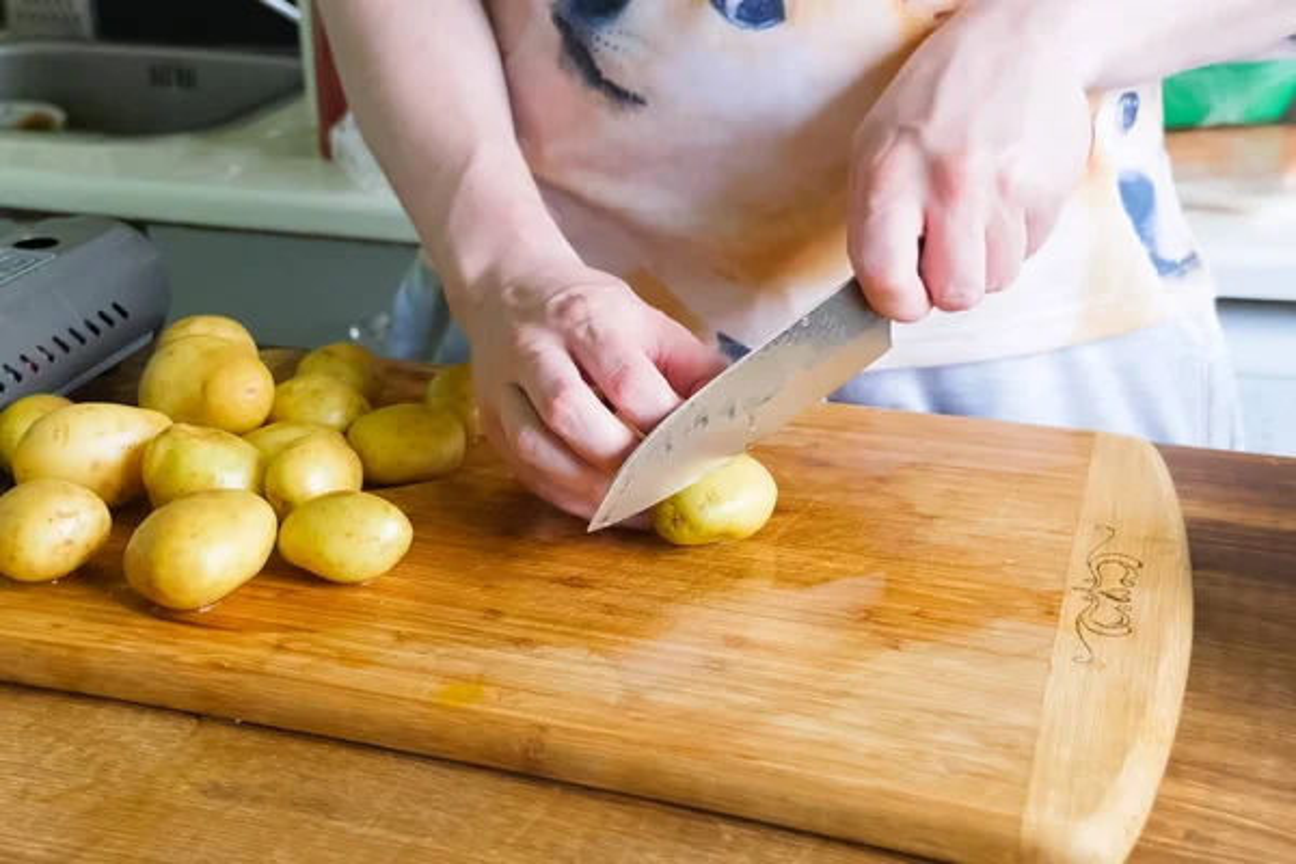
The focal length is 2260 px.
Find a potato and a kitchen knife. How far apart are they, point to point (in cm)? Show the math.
Potato: at (91, 448), depth ≈ 105.5 cm
Kitchen knife: at (750, 402), depth ≈ 99.9 cm
Difference across the image ≈ 30.6 cm
Depth difference = 105.5 − 99.9 = 5.6 cm
Straight-line distance = √(difference across the image² + depth difference²) = √(30.6² + 5.6²) = 31.1 cm
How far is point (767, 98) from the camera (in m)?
1.079
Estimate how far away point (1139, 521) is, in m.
1.050
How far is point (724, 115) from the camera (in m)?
1.089
